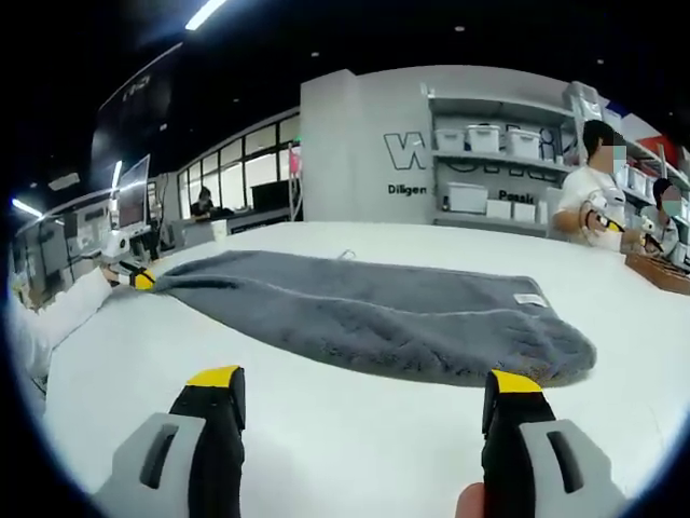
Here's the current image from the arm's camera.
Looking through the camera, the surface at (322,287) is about 1.1 ft away.
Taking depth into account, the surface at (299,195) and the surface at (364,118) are 4.3 ft apart.
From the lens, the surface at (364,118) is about 7.8 ft away.
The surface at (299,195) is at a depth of 9.1 ft.
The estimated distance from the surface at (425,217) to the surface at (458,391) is 8.4 ft.
